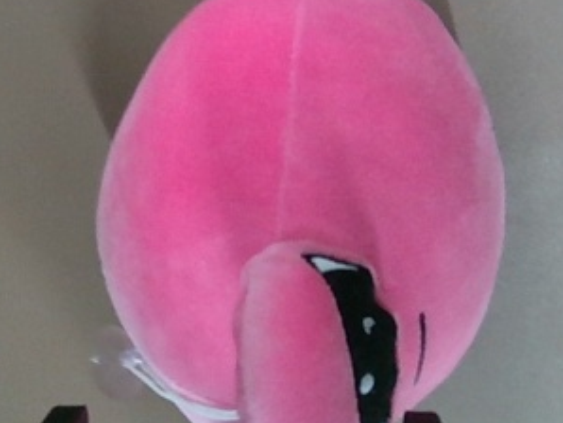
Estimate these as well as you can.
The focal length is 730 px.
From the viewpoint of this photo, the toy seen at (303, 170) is 0.194 metres away.
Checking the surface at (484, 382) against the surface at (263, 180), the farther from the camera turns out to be the surface at (484, 382).
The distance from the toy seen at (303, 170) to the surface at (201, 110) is 0.039 metres.
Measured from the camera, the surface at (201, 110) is 0.212 metres away.
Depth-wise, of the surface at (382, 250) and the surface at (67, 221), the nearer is the surface at (382, 250).
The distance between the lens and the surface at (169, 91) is 0.223 metres.
